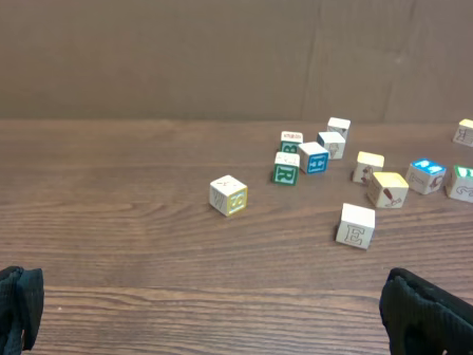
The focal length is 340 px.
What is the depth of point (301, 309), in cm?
28.2
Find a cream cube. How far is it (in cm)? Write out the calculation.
Location: (370, 161)
Edge pixels: (364, 184), (372, 153)
Size in the image = √((372 − 364)² + (184 − 153)²) = 32 px
Actual size ≈ 4.1 cm
Distance = focal length × actual size ÷ size in the image = 340 × 4.1 ÷ 32 = 43.6 cm
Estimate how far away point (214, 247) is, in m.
0.344
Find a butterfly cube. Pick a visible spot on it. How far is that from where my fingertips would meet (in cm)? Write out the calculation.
Where the fingertips would meet: at (195, 287), depth ≈ 9.5 cm
Butterfly cube: at (426, 171), depth ≈ 41.1 cm
Ahead = object depth − fingertip depth = 41.1 − 9.5 = 31.6 cm
Right of the fingertips ≈ 27.5 cm
Down from the fingertips ≈ -2.7 cm
Total distance = √(ahead² + right² + down²) = √(31.6² + 27.5² + (-2.7)²) = 42.0 cm
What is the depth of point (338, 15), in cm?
53.7
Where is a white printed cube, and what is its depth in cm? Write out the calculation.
Location: (358, 217)
Edge pixels: (351, 245), (361, 207)
Size in the image = √((361 − 351)² + (245 − 207)²) = 39 px
Actual size ≈ 3.9 cm
Distance = focal length × actual size ÷ size in the image = 340 × 3.9 ÷ 39 = 34.0 cm
